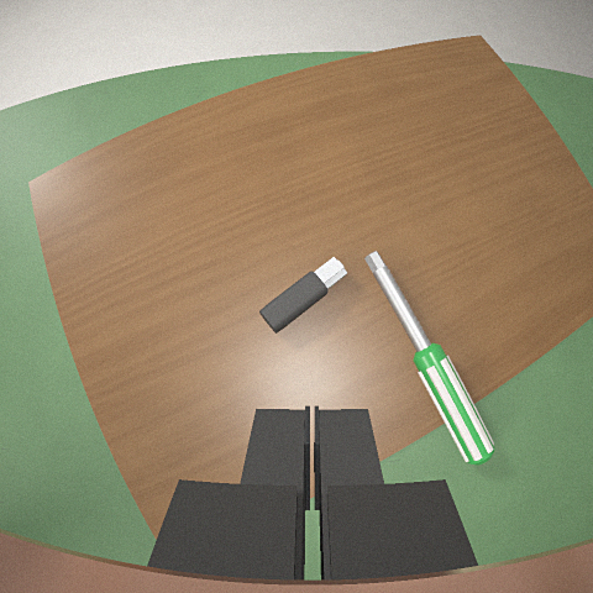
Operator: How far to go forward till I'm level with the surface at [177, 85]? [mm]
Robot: Around 200 millimeters to go.
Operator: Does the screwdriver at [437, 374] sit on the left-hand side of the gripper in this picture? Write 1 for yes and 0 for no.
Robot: 0
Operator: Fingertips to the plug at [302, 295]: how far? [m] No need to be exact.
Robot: Roughly 0.12 meters.
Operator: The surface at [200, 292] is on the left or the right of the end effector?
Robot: Confirmed: left.
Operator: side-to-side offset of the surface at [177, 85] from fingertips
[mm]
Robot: Should be 96 millimeters to the left.
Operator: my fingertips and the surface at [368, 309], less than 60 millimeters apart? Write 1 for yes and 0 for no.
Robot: 0
